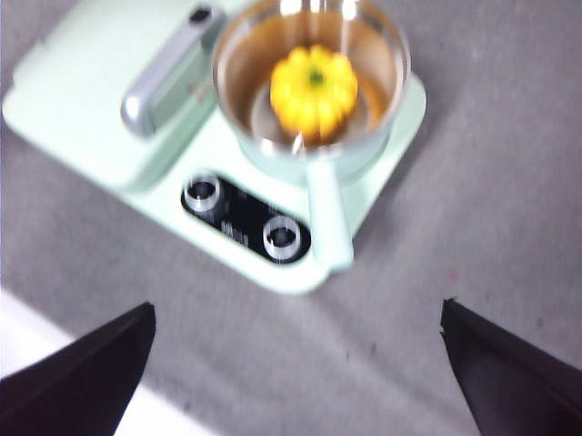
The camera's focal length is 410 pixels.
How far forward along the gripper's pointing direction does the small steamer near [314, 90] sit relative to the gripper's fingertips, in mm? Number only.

263

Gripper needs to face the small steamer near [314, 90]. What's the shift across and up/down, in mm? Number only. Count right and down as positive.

13, -46

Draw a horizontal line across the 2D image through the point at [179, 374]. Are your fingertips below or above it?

above

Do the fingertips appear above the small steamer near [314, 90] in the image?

no

